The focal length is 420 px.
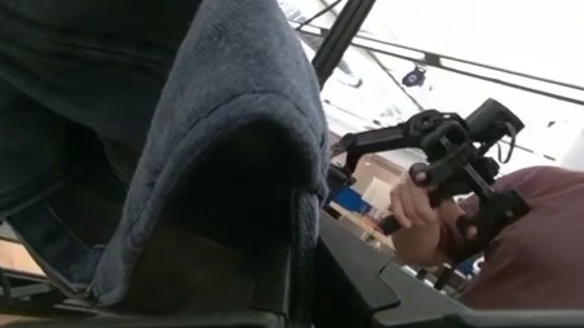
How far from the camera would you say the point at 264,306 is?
6.1 cm

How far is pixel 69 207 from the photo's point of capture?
14.3 centimetres

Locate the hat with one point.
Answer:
[146,96]

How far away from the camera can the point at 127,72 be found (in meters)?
0.127

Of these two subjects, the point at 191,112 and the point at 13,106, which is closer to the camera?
the point at 191,112

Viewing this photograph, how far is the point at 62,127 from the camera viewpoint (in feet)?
0.464

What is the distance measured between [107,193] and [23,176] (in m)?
0.029

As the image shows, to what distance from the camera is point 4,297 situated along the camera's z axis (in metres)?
0.502

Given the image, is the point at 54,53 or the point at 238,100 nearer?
the point at 238,100

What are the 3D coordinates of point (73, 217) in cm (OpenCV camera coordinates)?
(-7.8, 1.9, 14.2)

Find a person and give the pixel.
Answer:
(560,252)

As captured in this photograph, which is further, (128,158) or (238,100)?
(128,158)

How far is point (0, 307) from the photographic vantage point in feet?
1.624

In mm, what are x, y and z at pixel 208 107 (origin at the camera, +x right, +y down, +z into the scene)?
(-16, -11, 79)

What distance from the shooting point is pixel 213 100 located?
0.079m

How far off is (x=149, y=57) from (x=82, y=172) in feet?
0.174

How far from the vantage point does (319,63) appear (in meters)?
0.694

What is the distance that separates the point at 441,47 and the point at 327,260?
12.933 ft

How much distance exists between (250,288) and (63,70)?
3.97 inches
